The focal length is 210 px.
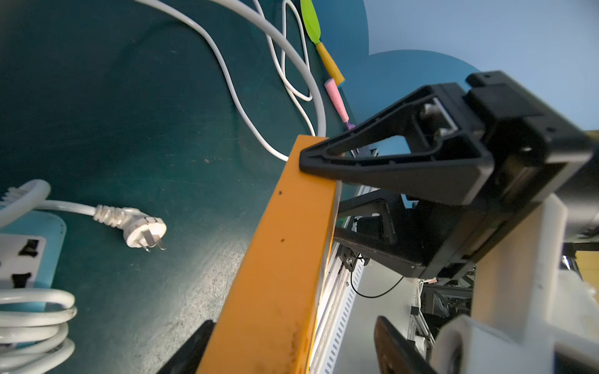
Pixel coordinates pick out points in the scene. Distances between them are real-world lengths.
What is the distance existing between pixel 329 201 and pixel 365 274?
490 mm

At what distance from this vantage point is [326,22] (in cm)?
51.8

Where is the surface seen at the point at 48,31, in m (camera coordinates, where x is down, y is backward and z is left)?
(-0.139, -0.183, 0.214)

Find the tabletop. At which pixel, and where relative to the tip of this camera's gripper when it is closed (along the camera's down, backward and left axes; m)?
(129, 129), offset (-0.120, -0.122, 0.171)

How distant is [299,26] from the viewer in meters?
0.443

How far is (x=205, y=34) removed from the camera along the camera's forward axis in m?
0.283

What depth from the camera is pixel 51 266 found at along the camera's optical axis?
0.132 metres

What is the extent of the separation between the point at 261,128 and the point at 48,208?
0.253m

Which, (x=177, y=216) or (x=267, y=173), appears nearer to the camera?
(x=177, y=216)

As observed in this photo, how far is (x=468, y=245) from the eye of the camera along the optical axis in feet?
0.347

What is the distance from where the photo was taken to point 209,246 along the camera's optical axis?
0.265 m

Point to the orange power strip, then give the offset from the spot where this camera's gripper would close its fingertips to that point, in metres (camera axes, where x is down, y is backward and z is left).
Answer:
(275, 259), offset (-0.025, -0.001, 0.009)

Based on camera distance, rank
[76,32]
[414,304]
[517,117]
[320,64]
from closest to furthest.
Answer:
[517,117] → [76,32] → [320,64] → [414,304]

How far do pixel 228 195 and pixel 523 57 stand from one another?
2.083 feet

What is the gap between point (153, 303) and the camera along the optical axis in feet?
0.713

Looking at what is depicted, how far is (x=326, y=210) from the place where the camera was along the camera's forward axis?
4.44 inches

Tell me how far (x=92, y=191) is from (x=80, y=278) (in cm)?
7.2

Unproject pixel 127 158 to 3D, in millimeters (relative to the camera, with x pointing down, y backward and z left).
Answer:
(-42, -213, 171)

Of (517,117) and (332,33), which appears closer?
(517,117)
